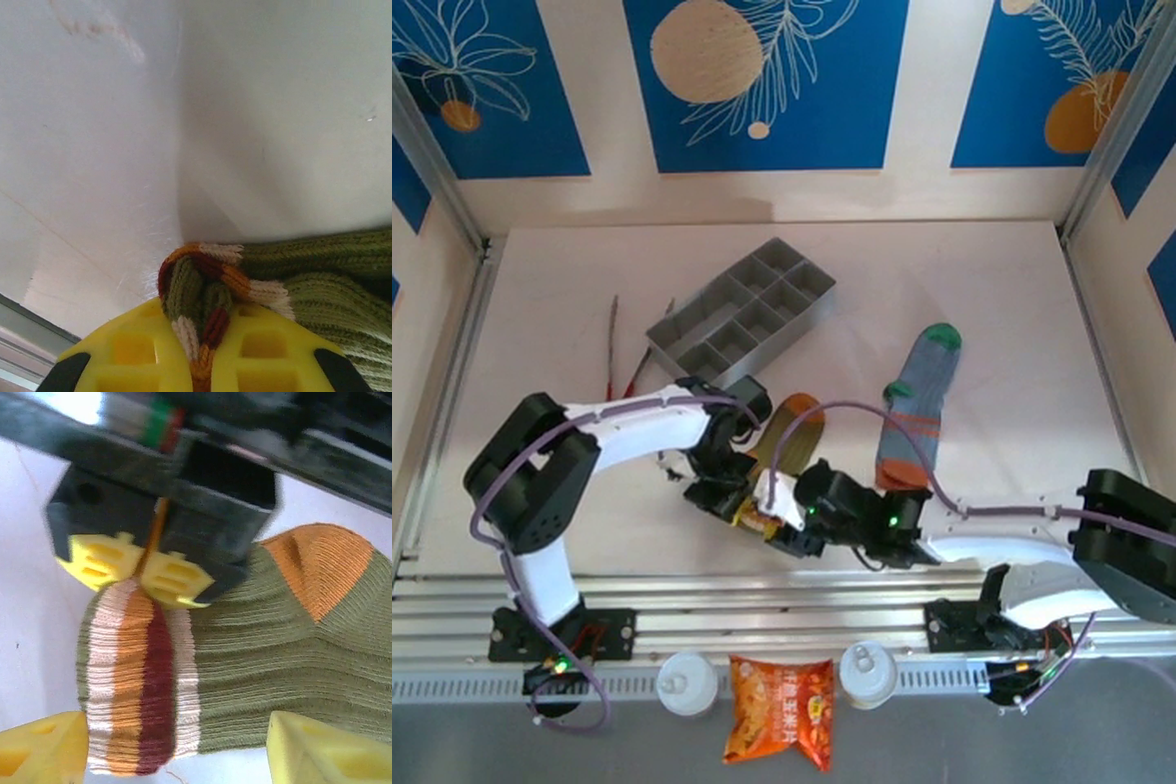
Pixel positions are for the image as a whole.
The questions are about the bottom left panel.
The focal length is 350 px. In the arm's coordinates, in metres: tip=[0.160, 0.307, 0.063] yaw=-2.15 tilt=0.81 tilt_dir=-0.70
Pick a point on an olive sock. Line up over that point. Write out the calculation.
Olive sock: pixel (292, 658)
Going straight down, the gripper lands at: (172, 729)
Offset right in the image: about 0.053 m
Offset up in the image: about 0.027 m
Image right, in the arm's axes = (cos(yaw), sin(yaw)) = (cos(-2.15), sin(-2.15)) = (-0.547, -0.837)
Image up, in the arm's axes = (-sin(yaw), cos(yaw)) = (0.837, -0.547)
Move = offset right * image right + offset up * image up = 0.053 * (-0.547, -0.837) + 0.027 * (0.837, -0.547) = (-0.006, -0.059) m
Goal = tip + move = (0.160, 0.307) + (-0.006, -0.059) = (0.154, 0.248) m
Length of the move = sqrt((-0.006)^2 + (-0.059)^2) = 0.059 m
Already lined up (within 0.02 m)? 0.059 >= 0.02, so no
